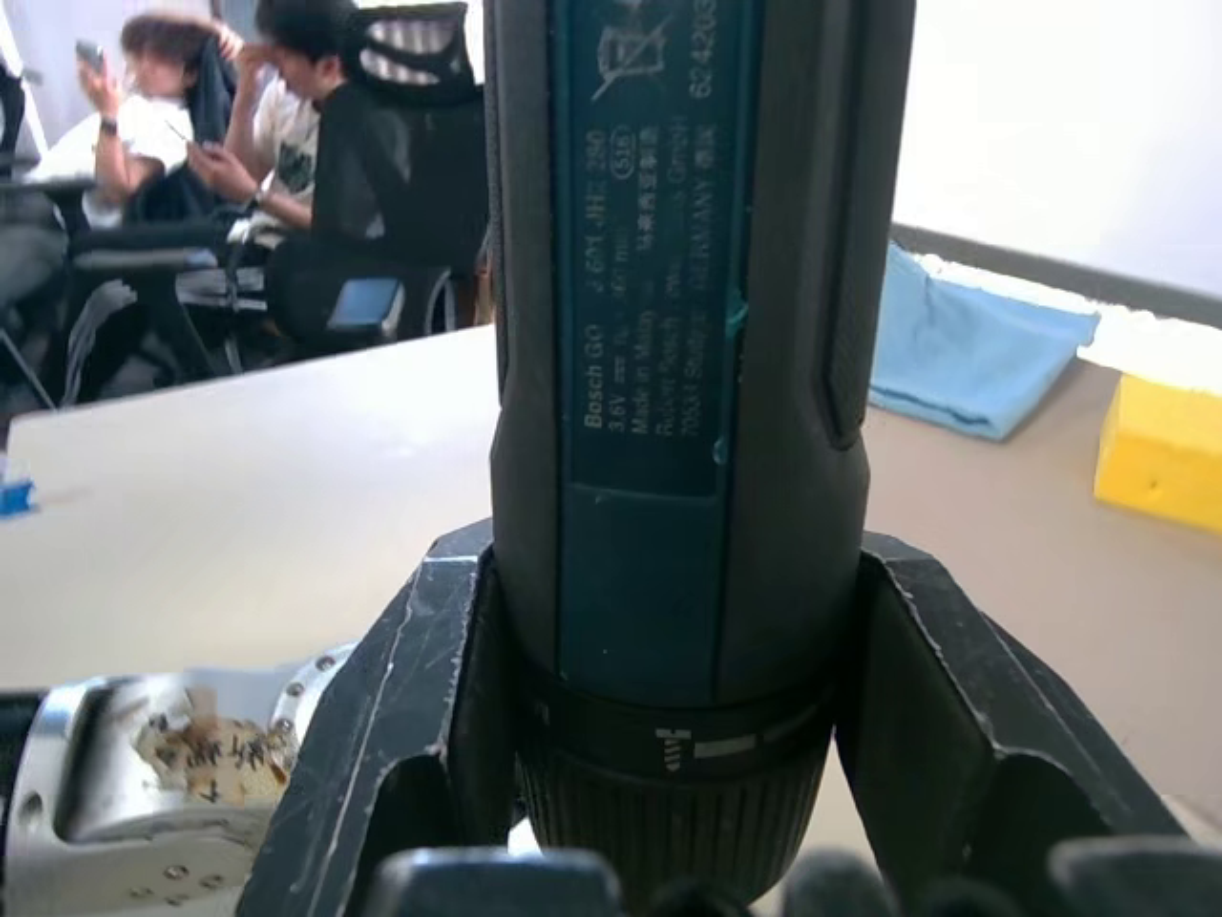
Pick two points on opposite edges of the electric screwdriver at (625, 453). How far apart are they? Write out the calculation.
True size ≈ 3.3 cm
Edges: (493, 453), (863, 453)
Apparent size = 863 − 493 = 370 px
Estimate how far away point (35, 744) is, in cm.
18.3
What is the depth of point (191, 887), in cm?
19.0
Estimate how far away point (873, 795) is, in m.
0.07
